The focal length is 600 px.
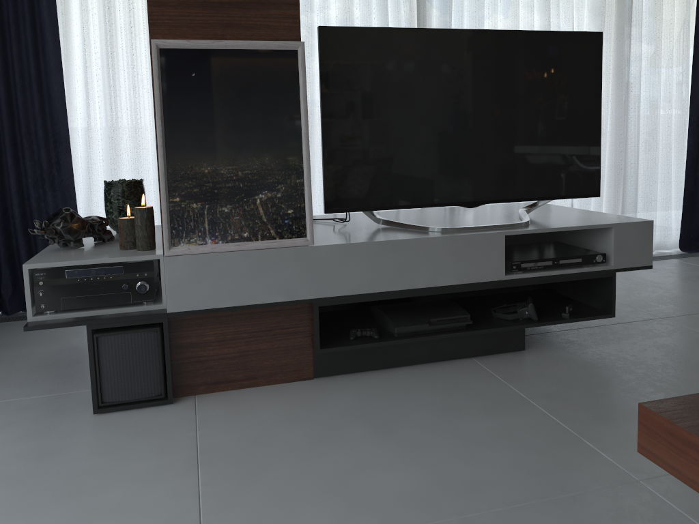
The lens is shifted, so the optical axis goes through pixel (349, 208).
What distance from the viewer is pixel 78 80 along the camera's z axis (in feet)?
10.8

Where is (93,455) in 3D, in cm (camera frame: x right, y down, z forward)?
(-72, 70, 170)

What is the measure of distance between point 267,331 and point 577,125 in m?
1.54

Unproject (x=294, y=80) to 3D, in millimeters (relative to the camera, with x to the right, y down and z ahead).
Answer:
(-189, -439, 2068)

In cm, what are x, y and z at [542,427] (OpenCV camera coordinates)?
(57, 65, 179)

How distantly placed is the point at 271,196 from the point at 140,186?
77 cm

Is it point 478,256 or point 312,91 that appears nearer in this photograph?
point 478,256

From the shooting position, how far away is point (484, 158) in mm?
2462

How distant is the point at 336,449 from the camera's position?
1.70 m

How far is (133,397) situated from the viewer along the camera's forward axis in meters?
1.99

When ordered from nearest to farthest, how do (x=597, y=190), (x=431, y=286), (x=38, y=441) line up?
(x=38, y=441) → (x=431, y=286) → (x=597, y=190)

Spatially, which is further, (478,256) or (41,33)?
(41,33)

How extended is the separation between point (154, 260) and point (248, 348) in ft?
1.51

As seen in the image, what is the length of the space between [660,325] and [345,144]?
5.42 ft

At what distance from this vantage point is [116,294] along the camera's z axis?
2.00 meters

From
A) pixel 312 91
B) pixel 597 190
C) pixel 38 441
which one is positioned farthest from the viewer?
pixel 312 91

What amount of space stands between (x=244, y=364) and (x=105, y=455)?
552mm

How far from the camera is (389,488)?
4.91 feet

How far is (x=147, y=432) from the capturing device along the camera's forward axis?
1.83 metres

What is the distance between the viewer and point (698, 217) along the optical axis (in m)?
4.37

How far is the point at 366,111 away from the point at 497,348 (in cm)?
107

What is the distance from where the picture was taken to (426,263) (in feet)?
7.27

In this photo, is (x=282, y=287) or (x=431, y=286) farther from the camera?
(x=431, y=286)
